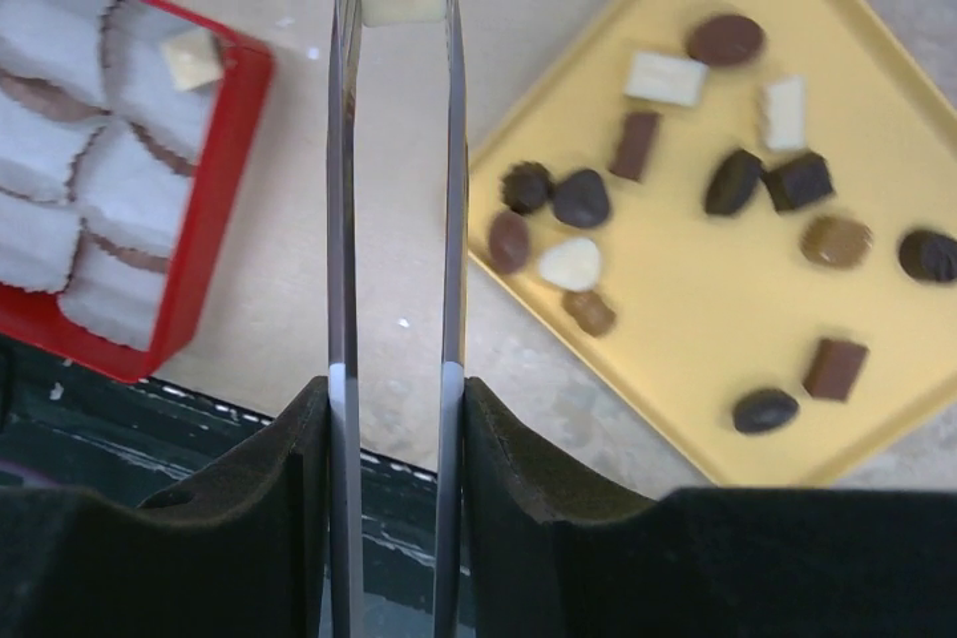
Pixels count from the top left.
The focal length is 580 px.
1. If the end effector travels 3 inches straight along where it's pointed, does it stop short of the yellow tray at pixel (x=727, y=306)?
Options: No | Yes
Yes
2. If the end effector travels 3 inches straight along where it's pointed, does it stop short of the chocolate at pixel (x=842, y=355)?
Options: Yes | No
Yes
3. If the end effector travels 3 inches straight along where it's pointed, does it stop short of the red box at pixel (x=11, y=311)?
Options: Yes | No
Yes
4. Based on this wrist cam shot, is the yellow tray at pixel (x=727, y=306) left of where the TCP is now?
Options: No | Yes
No
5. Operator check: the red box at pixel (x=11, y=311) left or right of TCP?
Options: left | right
left
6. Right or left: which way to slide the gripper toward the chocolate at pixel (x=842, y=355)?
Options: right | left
right
